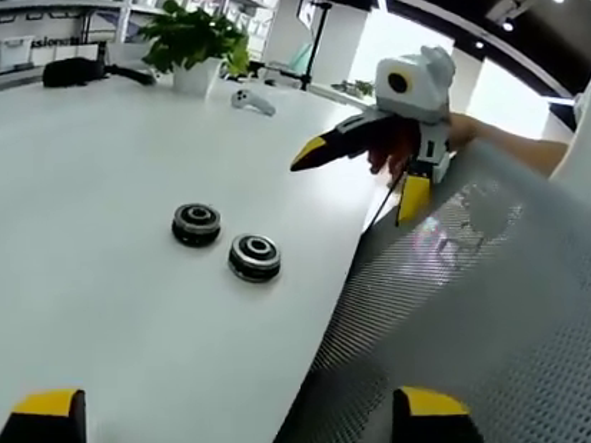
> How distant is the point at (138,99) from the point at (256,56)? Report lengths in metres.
They're about 4.463 m apart.
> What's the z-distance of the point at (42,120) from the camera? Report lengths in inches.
I'd estimate 16.1 in.
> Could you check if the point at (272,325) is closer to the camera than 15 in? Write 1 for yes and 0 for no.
1
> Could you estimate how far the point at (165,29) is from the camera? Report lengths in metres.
Looks like 0.687 m.
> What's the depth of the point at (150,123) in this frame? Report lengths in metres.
Roughly 0.498 m from the viewpoint.
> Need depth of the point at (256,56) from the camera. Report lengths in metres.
Maybe 4.416 m.
